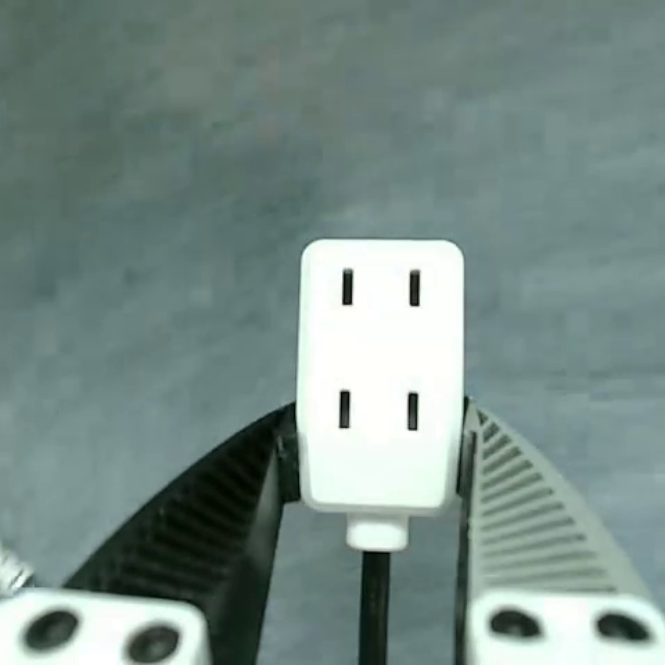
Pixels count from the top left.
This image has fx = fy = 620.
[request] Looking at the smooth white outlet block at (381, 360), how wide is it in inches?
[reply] Probably around 1.2 inches.
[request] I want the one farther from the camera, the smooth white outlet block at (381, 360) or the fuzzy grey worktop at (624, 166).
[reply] The fuzzy grey worktop is further away.
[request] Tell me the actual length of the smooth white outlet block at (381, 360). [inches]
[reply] 2.0 inches, roughly.
